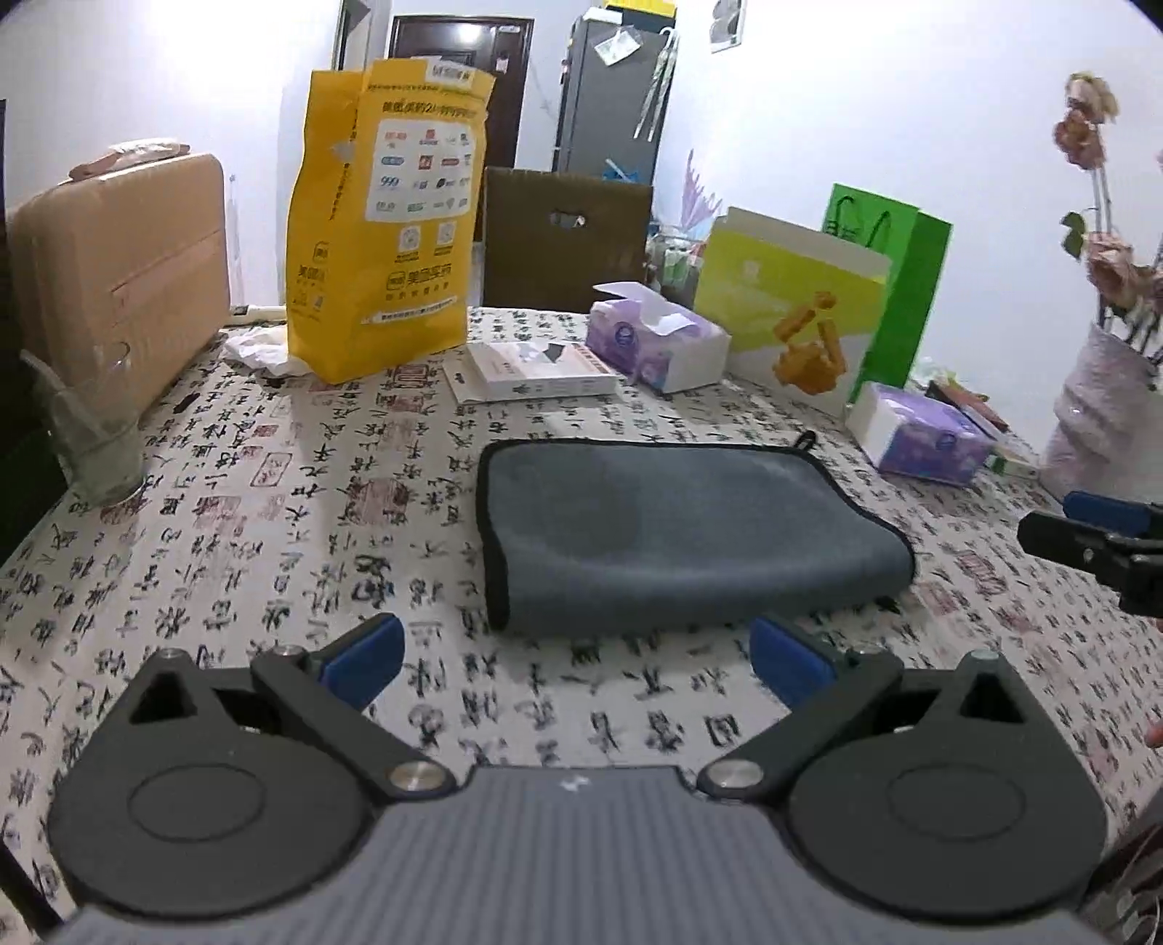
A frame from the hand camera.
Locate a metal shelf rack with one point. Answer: Metal shelf rack not visible
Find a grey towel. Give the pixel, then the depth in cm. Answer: (676, 530), 35.0cm
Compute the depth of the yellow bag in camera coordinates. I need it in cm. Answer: 40.6
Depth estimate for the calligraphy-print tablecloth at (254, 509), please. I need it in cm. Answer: 32.8
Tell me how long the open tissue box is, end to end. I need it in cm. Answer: 16.8
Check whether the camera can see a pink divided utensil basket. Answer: No
